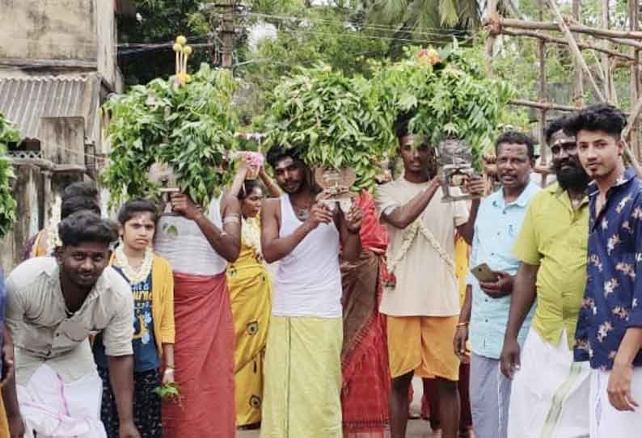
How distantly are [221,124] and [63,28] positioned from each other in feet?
52.4

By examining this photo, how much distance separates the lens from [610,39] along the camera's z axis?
302 inches

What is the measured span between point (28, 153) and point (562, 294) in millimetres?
8191

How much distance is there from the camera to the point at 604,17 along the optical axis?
28.1 feet

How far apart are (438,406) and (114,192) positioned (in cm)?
243

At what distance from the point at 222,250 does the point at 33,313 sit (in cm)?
147

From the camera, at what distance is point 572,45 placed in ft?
24.2

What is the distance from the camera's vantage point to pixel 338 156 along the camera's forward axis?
587 centimetres

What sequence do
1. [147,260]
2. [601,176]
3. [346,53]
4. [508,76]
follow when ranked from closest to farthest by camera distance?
[601,176]
[147,260]
[508,76]
[346,53]

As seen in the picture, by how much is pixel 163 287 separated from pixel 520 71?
13938 millimetres

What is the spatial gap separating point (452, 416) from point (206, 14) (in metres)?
21.3

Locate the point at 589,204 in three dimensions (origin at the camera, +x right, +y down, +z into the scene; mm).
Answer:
(1176, -65, 4637)

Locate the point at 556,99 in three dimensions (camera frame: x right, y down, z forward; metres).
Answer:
(3.71, -1.88, 16.70)

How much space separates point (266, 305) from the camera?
7.81 metres

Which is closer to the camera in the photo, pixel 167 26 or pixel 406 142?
pixel 406 142

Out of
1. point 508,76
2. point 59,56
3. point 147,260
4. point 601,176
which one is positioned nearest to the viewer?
point 601,176

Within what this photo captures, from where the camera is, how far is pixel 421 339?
6.52 meters

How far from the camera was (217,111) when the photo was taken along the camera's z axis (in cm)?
621

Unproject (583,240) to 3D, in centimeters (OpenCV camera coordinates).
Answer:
(120, 10, 487)

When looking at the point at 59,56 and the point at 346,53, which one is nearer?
the point at 59,56

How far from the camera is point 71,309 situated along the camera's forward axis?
4988 millimetres

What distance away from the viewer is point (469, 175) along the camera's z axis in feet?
19.6

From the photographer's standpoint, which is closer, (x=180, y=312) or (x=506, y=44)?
(x=180, y=312)
